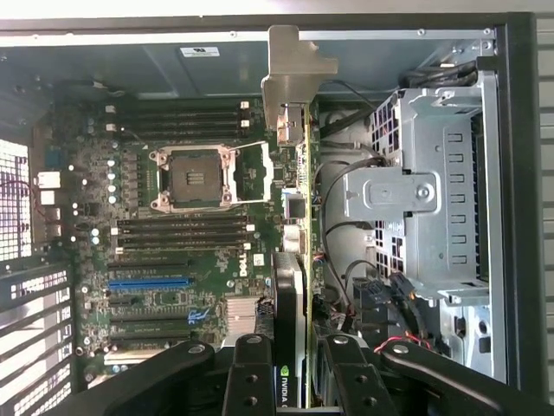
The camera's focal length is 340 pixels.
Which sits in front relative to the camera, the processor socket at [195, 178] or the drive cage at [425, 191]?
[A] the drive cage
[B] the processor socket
[A] the drive cage
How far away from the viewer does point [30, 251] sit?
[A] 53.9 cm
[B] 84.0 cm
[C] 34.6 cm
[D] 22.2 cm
[C] 34.6 cm
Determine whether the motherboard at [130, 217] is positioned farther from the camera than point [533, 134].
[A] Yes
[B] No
[A] Yes
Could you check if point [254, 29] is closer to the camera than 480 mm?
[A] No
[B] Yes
[B] Yes
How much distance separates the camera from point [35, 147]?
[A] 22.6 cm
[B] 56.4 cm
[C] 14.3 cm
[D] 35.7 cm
[D] 35.7 cm
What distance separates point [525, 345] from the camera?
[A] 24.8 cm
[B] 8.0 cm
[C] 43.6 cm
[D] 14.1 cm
[A] 24.8 cm
